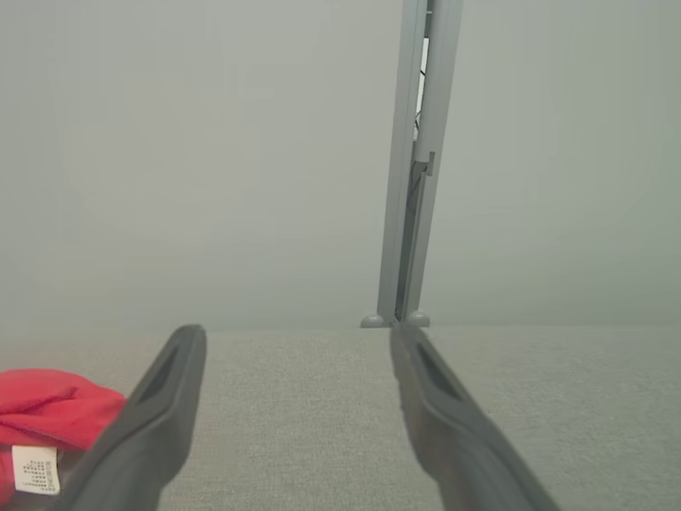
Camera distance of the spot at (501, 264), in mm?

Approx. 778 mm

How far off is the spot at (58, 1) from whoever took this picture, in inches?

Approx. 23.0 in

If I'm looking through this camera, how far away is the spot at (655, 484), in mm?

Approx. 282 mm

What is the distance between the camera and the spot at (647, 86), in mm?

Approx. 694 mm

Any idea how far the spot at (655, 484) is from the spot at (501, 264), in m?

Approx. 0.515 m

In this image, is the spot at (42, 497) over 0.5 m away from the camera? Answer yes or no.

No

